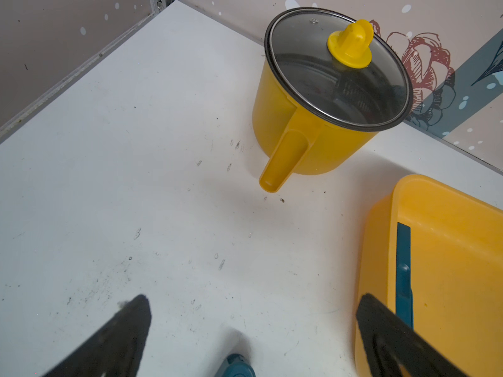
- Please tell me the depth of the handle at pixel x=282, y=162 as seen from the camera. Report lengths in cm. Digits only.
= 22.0
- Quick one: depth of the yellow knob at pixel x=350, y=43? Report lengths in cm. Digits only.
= 20.3
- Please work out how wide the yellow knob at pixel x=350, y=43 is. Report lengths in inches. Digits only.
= 1.5
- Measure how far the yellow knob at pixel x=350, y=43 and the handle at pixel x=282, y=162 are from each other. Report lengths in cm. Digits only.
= 12.4
